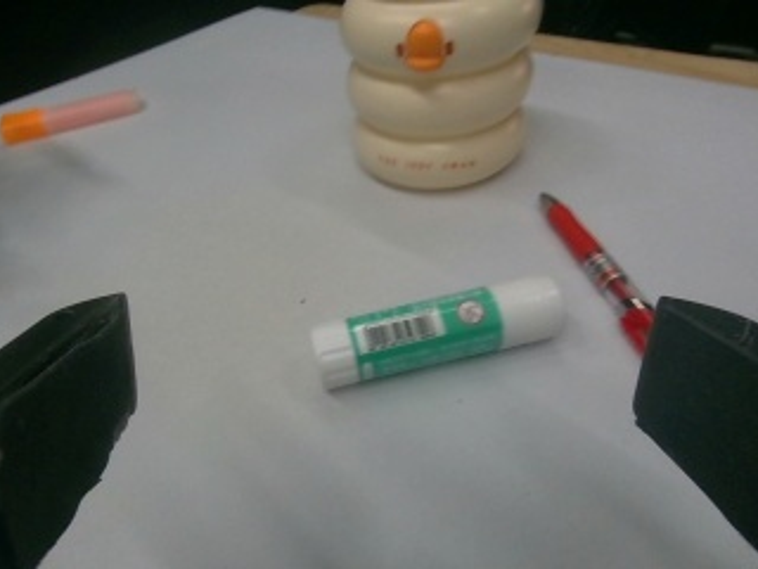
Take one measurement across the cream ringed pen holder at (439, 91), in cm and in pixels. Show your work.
Physical span ≈ 9.1 cm
Edges: (351, 96), (524, 96)
Apparent span = 524 − 351 = 173 px
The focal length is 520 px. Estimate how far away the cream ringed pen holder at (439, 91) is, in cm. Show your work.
Depth = focal length × physical span / apparent span = 520 × 9.1 / 173 = 27.4 cm
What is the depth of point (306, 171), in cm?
33.4
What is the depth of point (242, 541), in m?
0.166
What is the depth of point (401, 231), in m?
0.274
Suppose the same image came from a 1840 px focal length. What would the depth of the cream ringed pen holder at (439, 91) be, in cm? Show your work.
Depth = focal length × physical span / apparent span = 1840 × 9.1 / 173 = 96.8 cm
